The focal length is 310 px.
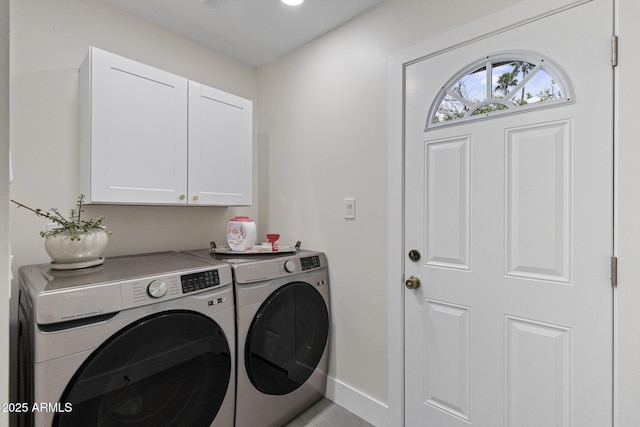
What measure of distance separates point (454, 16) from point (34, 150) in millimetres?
2200

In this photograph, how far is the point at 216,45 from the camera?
2.22 metres

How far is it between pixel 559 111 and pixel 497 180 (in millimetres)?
333

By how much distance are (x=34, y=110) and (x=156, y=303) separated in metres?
1.24

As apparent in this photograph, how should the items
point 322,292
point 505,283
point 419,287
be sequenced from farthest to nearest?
point 322,292 > point 419,287 > point 505,283

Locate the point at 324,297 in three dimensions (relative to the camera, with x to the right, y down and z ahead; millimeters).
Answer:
(29, 543, 1974)

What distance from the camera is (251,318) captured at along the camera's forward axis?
1.54m

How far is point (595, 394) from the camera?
1.13 m

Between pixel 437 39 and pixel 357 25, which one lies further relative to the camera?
pixel 357 25

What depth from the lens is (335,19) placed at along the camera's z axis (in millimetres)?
1907

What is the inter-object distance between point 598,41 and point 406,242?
1097 mm

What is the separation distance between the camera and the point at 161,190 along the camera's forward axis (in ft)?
5.64

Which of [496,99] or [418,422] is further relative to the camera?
[418,422]

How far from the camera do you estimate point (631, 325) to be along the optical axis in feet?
3.47

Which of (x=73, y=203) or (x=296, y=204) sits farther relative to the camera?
(x=296, y=204)

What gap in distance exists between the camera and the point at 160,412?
1261 millimetres

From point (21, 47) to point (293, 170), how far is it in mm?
1575

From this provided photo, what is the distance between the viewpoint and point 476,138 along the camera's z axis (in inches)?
55.2

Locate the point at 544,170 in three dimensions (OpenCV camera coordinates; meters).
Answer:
(0.90, -0.17, 1.23)

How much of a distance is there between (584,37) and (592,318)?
105 cm

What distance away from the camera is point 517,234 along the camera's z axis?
130 centimetres

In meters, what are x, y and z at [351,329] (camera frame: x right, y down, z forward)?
(0.20, 0.73, 1.91)

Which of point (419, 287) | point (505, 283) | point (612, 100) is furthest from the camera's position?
point (419, 287)
